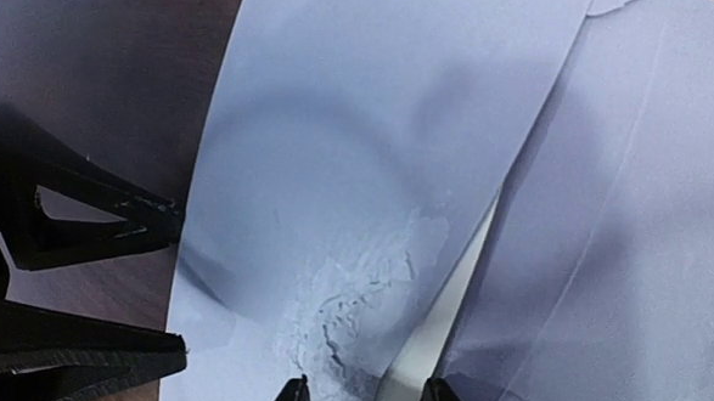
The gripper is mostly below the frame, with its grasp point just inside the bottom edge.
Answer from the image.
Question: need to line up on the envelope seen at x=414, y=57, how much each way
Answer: Right: 1.1 cm, then up: 7.6 cm

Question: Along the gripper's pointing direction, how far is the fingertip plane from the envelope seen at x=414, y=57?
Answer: ~3.3 cm

